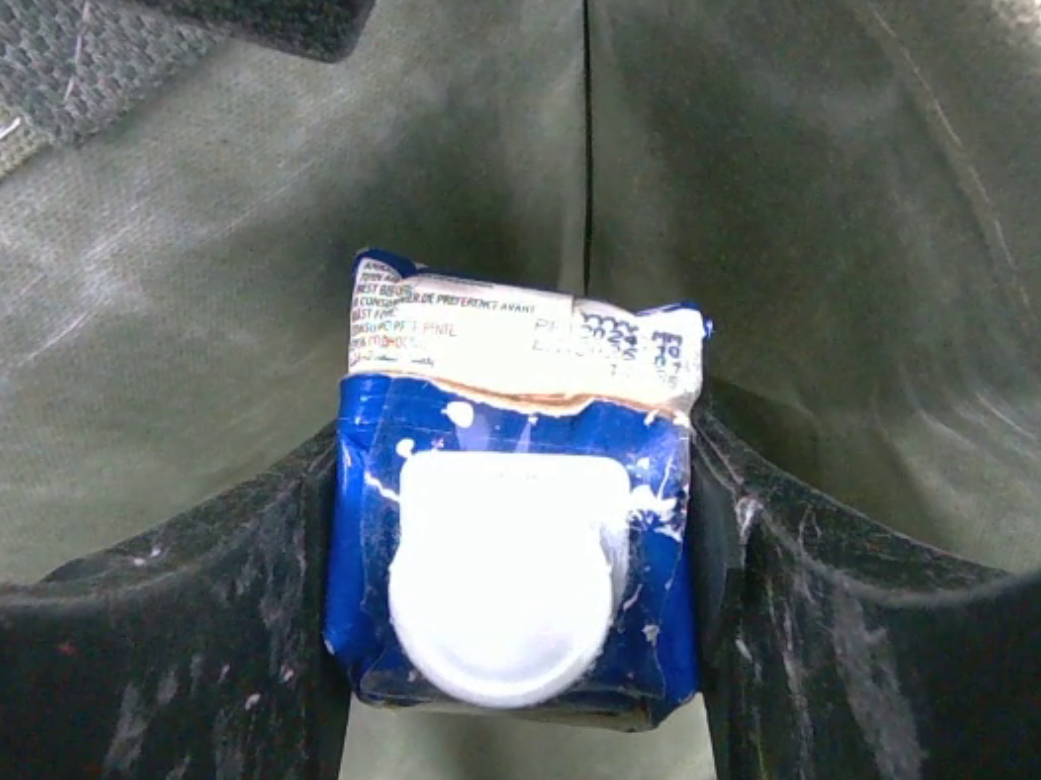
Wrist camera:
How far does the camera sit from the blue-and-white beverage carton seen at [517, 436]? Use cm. 10.9
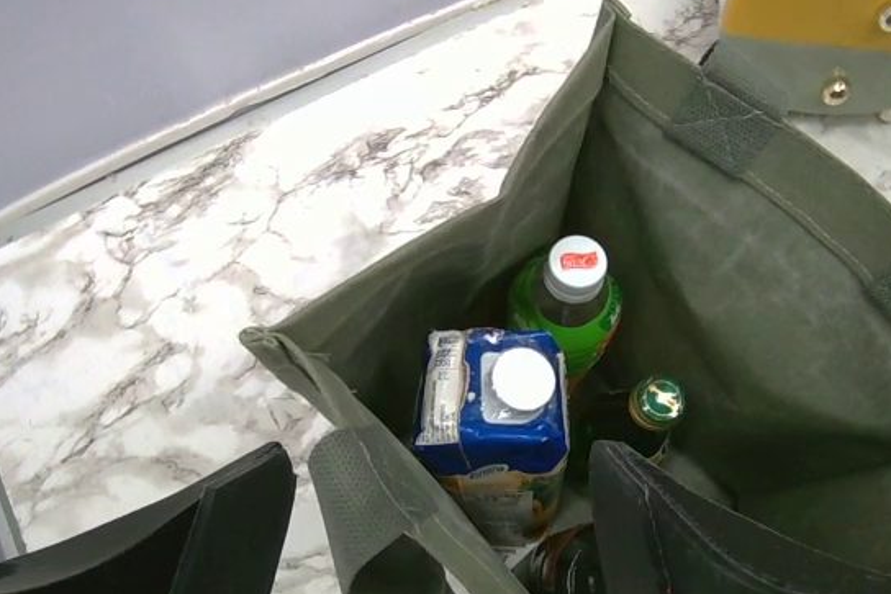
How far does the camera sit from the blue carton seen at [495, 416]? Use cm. 28.2
